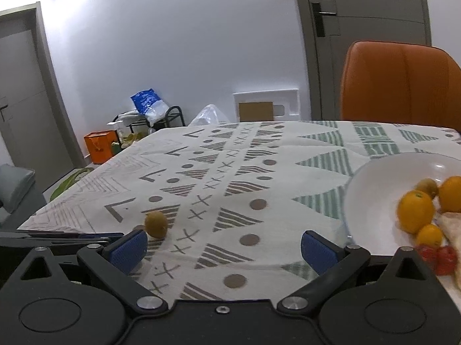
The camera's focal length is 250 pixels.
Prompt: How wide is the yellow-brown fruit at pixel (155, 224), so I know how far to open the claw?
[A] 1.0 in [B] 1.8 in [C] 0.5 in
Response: A

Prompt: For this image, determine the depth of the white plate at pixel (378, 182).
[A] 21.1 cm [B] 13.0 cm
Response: A

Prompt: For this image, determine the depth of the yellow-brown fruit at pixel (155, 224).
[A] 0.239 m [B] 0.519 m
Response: A

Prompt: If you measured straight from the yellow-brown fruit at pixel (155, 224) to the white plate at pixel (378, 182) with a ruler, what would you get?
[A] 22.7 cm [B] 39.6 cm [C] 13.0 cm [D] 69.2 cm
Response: A

